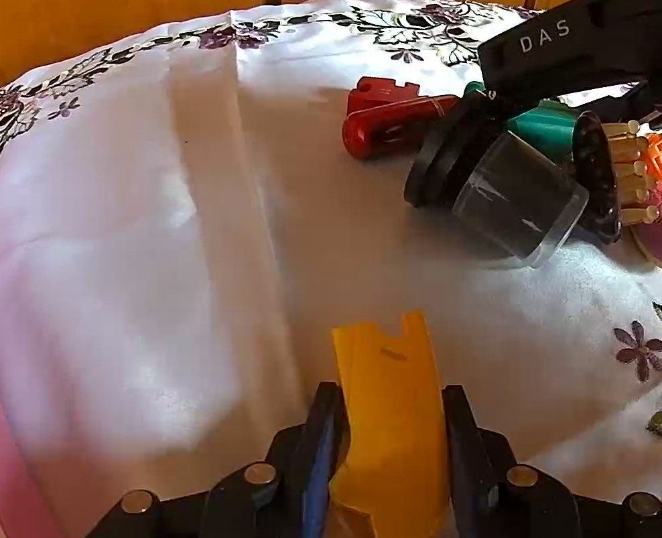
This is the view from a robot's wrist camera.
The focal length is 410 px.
Input: How much distance separates the camera from the black lid near (444, 153) (m)?
Output: 0.147 meters.
